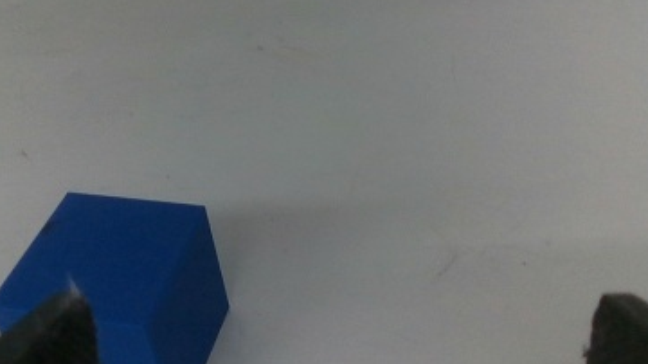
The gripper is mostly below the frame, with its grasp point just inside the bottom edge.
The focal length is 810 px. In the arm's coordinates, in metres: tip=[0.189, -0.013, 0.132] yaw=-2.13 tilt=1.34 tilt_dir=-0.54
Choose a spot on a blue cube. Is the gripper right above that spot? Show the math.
Blue cube: at (114, 301)
Going straight down, the gripper lands: below the picture
Gap right in the picture ≈ -0.064 m
Gap up in the picture ≈ 0.082 m
Picture right, in the arm's axes = (cos(yaw), sin(yaw)) = (cos(-2.13), sin(-2.13)) = (-0.531, -0.848)
Picture up, in the arm's axes = (-sin(yaw), cos(yaw)) = (0.848, -0.531)
Move = gap right · picture right + gap up · picture up = -0.064 · (-0.531, -0.848) + 0.082 · (0.848, -0.531) = (0.104, 0.011) m
New position = tip + move = (0.189, -0.013) + (0.104, 0.011) = (0.293, -0.002) m
Length of the move = √(0.104² + 0.011²) = 0.105 m
Lined up (within 0.02 m)? 0.105 ≥ 0.02, so no
